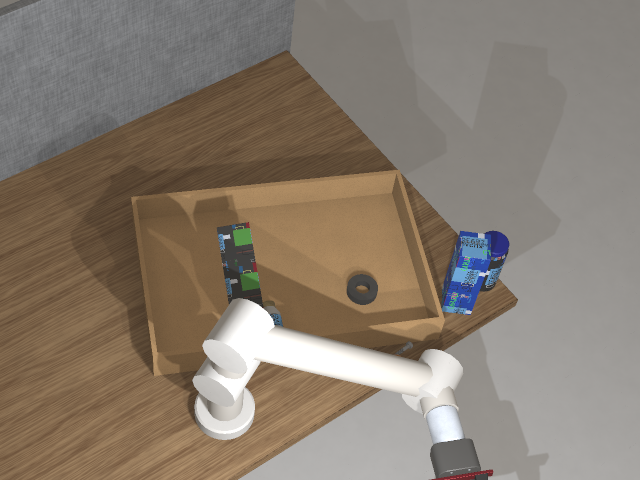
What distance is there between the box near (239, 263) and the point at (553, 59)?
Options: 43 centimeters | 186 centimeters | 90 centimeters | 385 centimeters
186 centimeters
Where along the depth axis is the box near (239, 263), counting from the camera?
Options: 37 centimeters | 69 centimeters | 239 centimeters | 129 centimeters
239 centimeters
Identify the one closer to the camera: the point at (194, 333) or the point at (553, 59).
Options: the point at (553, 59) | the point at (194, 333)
the point at (194, 333)
